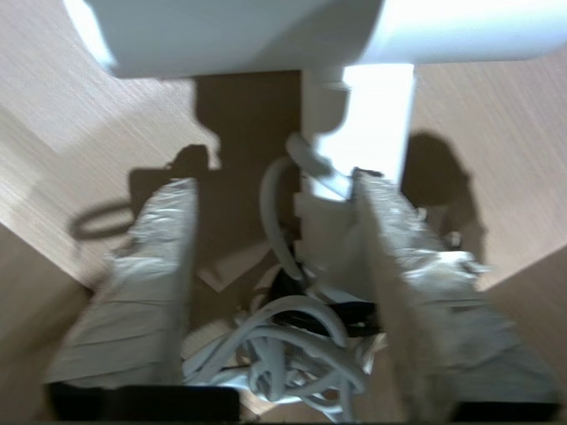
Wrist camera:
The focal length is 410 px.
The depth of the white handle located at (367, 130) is 5 in.
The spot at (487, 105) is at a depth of 6 in.
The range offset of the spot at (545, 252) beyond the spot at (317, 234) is 2 in.
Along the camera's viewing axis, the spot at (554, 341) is 7 in out.
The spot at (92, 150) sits 6 in from the camera.
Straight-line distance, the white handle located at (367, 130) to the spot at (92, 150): 4 in.
